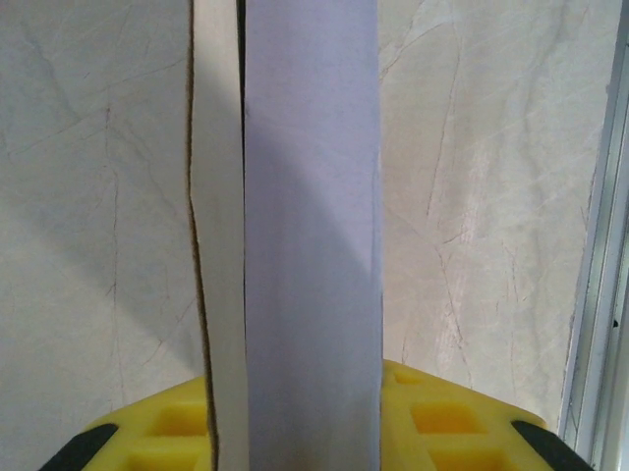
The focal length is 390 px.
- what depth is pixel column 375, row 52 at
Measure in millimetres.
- Approximately 76 mm
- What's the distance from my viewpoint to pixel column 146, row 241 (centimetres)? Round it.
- Approximately 21 cm
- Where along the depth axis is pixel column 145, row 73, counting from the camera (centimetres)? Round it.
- Approximately 21 cm
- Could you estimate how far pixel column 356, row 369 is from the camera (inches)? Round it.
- Approximately 3 in
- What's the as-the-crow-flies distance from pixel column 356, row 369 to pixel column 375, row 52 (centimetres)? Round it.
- Approximately 6 cm
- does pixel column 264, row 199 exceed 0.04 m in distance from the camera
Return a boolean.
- True
